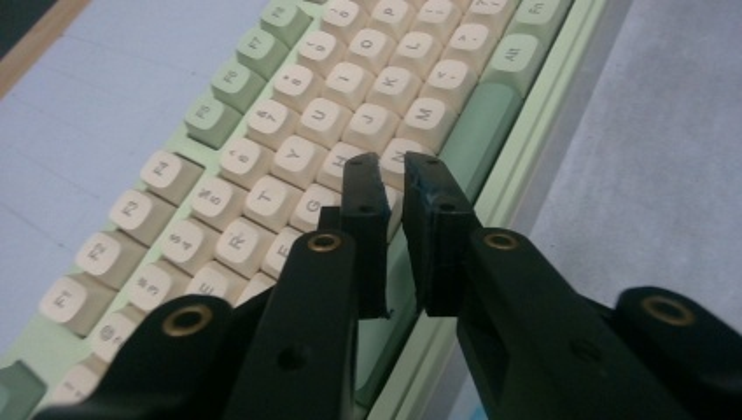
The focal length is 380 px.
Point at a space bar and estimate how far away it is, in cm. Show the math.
Location: (485, 121)
Opposite edges: (456, 126), (500, 148)
Size in pixels = √((500 - 456)² + (148 - 126)²) = 49 px
Real size ≈ 1.7 cm
Depth = focal length · real size / size in pixels = 380 · 1.7 / 49 = 13.2 cm
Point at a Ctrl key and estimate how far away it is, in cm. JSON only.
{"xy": [21, 387], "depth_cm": 12.9}
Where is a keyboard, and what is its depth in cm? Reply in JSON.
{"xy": [387, 77], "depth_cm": 14.8}
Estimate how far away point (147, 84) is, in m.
0.236
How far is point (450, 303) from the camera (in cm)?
8.8
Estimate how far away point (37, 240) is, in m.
0.205
